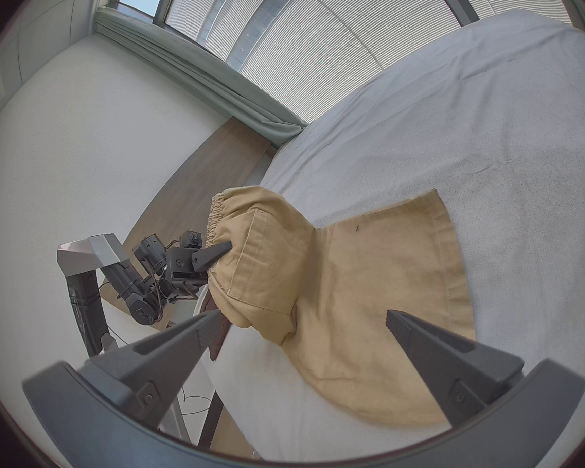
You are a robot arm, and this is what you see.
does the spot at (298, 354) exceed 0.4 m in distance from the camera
Nope

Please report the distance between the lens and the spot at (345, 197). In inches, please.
13.8 in

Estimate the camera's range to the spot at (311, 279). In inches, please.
11.9 in

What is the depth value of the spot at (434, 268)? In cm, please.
15.5 cm

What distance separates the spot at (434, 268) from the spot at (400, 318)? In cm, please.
12.2 cm

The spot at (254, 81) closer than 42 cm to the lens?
Nope

